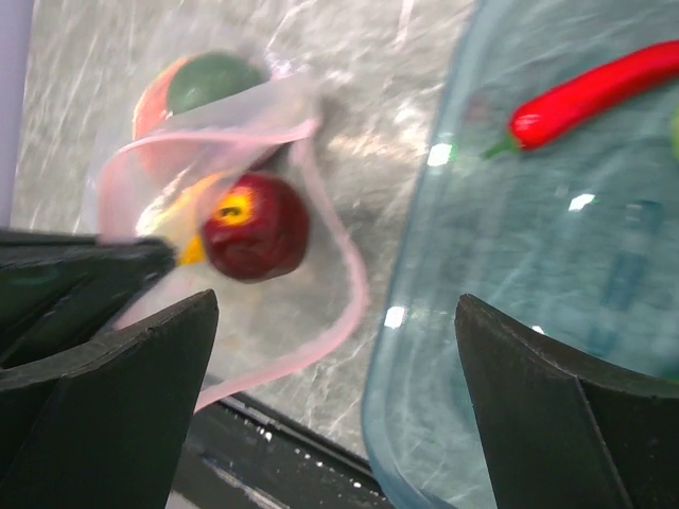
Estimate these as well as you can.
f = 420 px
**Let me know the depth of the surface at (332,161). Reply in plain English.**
Seen from the camera, the surface at (332,161) lies at a depth of 0.357 m.

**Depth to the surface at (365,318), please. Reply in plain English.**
Along the camera's viewing axis, the surface at (365,318) is 0.351 m out.

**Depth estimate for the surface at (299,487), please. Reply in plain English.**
The estimated depth of the surface at (299,487) from the camera is 0.385 m.

